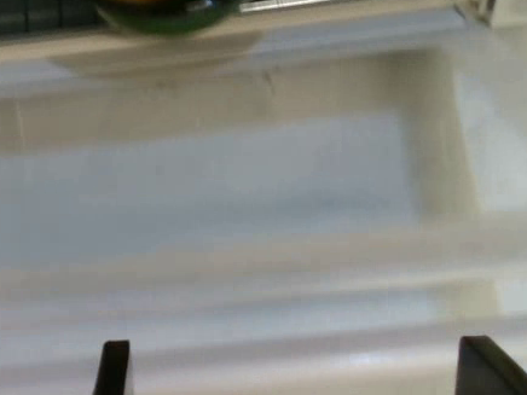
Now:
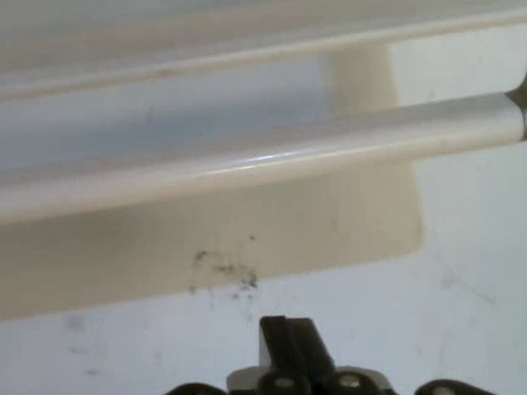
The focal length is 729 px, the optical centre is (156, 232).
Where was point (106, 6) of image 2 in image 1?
[225, 179]
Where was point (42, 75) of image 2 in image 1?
[193, 289]
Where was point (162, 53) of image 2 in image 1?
[292, 274]
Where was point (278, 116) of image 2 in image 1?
[380, 287]
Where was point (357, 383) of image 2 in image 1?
on the gripper
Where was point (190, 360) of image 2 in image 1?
out of view
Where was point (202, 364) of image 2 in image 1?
out of view
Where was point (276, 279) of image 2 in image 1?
out of view
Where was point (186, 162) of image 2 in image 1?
[307, 357]
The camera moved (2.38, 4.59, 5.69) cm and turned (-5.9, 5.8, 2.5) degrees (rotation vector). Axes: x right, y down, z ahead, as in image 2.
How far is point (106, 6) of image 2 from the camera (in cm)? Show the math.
In image 1: (225, 179)
Lens distortion: small
Corrected for the turn = (225, 179) rotated by (5.9, -5.8, -2.5) degrees = (147, 102)
Parallax in y = 102 - 6 = 96 px
Pixels from centre = 102 - 232 = -130 px
Depth = (focal length * move down - pixels from centre * move ahead) / parallax = (729 * 4.59 - (-130) * 5.69) / 96 = (3346.11 - (-739.7)) / 96 = 4085.81 / 96 = 42.6 cm
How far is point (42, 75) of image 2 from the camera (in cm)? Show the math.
In image 1: (193, 289)
Lens distortion: small
Corrected for the turn = (193, 289) rotated by (5.9, -5.8, -2.5) degrees = (120, 214)
Parallax in y = 214 - 75 = 139 px
Pixels from centre = 214 - 232 = -18 px
Depth = (focal length * move down - pixels from centre * move ahead) / parallax = (729 * 4.59 - (-18) * 5.69) / 139 = (3346.11 - (-102.42)) / 139 = 3448.53 / 139 = 24.8 cm
